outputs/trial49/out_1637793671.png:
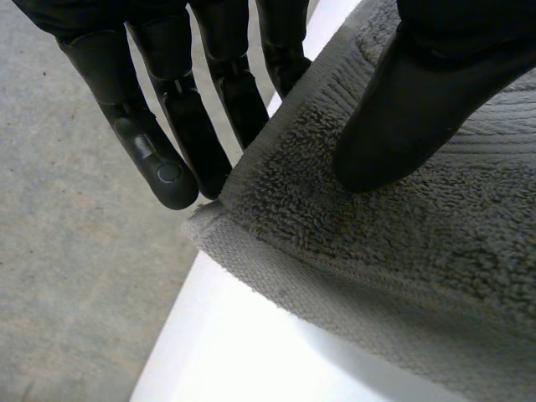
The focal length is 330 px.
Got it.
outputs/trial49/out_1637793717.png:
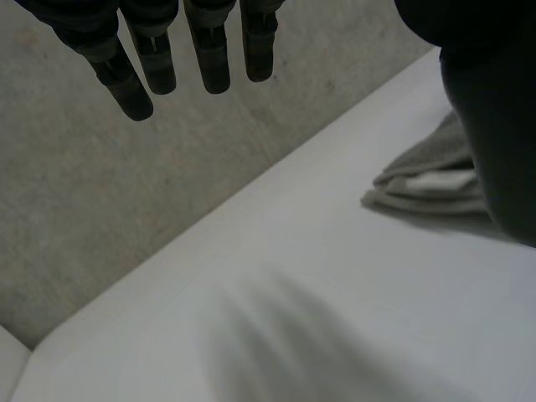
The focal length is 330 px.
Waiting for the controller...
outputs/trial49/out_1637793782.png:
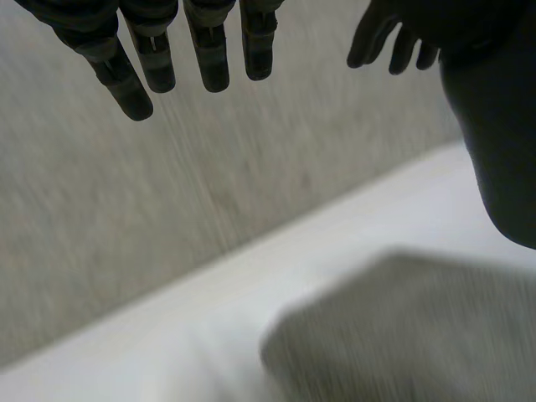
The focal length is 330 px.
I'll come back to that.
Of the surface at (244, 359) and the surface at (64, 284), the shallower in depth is the surface at (244, 359).
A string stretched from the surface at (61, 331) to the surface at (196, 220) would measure 0.279 metres.
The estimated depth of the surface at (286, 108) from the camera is 0.667 metres.
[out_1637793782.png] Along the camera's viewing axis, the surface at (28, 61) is 0.484 metres out.
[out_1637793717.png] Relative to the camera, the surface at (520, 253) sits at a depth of 0.209 metres.
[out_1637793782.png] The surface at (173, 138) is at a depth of 0.579 metres.
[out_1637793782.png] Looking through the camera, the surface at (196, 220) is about 0.605 metres away.
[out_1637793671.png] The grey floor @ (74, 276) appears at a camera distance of 0.478 metres.
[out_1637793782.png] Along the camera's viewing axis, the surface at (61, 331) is 0.523 metres out.
